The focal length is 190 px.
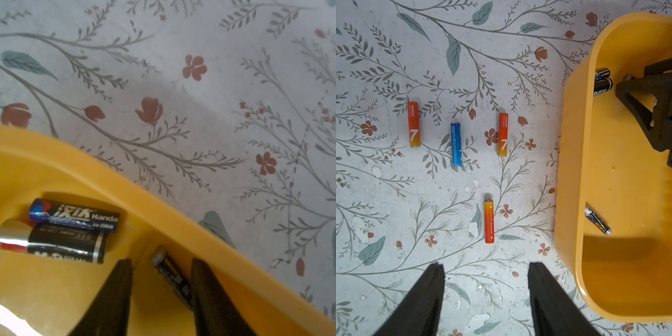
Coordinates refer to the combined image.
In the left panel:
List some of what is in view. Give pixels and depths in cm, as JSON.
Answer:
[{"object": "black battery", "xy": [172, 278], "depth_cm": 10.0}]

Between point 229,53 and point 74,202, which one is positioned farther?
point 229,53

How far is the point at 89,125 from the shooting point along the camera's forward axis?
10.8cm

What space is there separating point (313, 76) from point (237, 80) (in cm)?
6.0

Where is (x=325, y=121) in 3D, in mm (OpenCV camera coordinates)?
(112, -31, 138)

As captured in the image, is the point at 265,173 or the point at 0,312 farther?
the point at 265,173

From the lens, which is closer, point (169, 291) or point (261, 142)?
point (169, 291)

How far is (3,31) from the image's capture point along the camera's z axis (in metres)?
0.104

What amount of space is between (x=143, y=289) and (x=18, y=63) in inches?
5.47

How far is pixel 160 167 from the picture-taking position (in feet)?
0.373

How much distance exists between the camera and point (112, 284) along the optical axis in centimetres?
7.5

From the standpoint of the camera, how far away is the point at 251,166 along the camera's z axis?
12.4cm

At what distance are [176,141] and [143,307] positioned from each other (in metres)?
0.090

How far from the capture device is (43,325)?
94 mm

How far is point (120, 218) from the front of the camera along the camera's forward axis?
102 mm

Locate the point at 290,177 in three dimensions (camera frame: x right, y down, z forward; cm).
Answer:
(8.1, 0.6, 12.9)

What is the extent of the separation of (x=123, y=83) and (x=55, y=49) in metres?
0.044

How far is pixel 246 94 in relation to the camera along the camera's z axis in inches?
5.06
